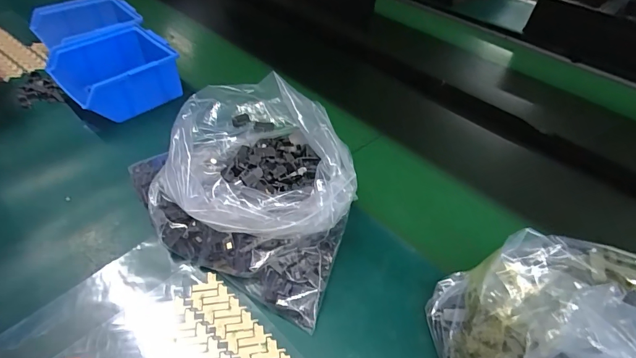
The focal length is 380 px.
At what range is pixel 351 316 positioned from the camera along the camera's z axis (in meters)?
0.325

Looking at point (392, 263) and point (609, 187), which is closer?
point (392, 263)

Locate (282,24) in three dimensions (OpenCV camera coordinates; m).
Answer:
(-0.077, -0.337, 0.820)

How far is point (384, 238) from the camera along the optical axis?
390mm

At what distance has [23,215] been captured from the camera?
38.1cm

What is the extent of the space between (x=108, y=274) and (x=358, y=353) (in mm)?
231

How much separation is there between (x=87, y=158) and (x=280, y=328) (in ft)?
1.010

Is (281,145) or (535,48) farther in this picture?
(535,48)

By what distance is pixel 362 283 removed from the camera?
0.349m

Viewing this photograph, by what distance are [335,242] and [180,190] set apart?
148 mm

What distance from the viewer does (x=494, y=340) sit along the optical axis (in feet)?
0.833

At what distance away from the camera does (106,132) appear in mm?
473

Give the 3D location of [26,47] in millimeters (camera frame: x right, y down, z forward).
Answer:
(-453, -205, 584)

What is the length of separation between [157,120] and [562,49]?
0.817 meters

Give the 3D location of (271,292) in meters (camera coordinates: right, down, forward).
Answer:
(-0.040, 0.097, 0.322)

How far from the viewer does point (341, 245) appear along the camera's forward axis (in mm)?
369

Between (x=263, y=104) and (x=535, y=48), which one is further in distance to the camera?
(x=535, y=48)

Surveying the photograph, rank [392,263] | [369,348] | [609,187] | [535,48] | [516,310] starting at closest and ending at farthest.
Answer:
[516,310] → [369,348] → [392,263] → [609,187] → [535,48]

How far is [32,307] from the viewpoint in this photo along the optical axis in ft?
1.034

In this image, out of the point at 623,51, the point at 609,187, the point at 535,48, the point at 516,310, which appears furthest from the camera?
the point at 535,48

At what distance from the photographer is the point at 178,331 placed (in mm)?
310

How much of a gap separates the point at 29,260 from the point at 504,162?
1.912 ft

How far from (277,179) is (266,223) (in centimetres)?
8.8
